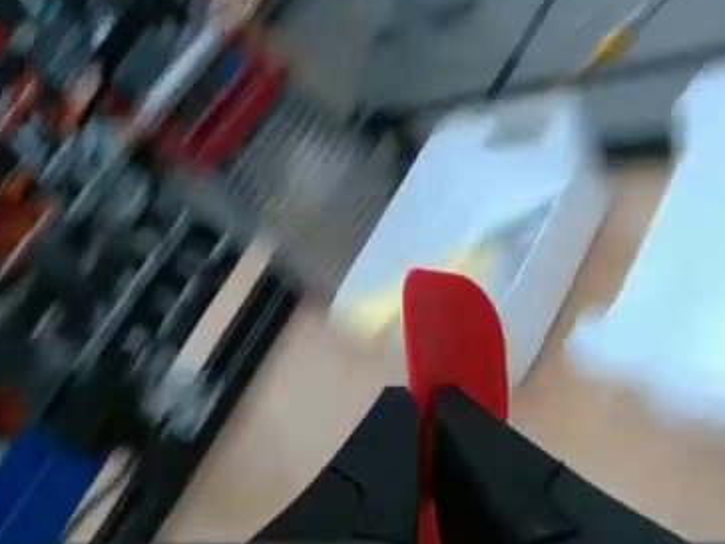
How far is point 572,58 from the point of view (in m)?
2.070

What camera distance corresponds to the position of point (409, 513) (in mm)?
63

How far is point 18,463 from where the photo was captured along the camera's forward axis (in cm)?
194.3

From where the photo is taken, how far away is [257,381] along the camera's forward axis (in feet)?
2.109

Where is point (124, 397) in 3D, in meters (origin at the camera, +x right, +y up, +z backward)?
(-0.223, -0.118, -0.594)

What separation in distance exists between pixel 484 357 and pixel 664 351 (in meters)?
0.259

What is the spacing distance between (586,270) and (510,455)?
403 millimetres

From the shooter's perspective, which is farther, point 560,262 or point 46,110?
point 46,110

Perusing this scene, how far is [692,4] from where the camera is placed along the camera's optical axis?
1.850m

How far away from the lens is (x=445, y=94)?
8.105 ft

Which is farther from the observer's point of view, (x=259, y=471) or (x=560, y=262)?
(x=259, y=471)

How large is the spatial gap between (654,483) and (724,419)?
0.063 meters

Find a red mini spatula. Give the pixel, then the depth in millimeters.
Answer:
(453, 347), 106 millimeters

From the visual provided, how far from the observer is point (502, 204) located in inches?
20.94

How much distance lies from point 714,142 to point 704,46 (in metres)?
1.575

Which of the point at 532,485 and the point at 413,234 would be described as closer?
the point at 532,485

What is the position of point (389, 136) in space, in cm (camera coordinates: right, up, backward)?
(2.9, 14.8, -71.9)

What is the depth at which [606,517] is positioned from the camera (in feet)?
0.201
